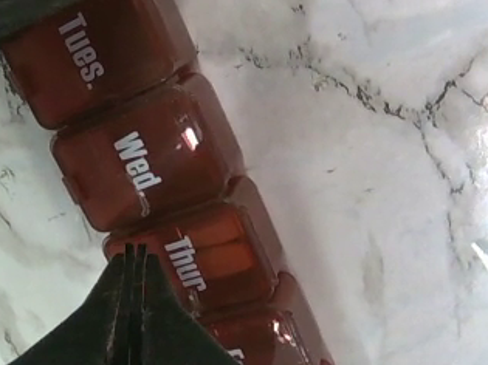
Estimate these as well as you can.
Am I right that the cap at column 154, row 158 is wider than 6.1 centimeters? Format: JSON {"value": false}
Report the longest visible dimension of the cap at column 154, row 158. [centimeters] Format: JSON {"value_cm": 4.2}
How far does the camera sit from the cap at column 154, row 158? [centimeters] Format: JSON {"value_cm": 14.0}
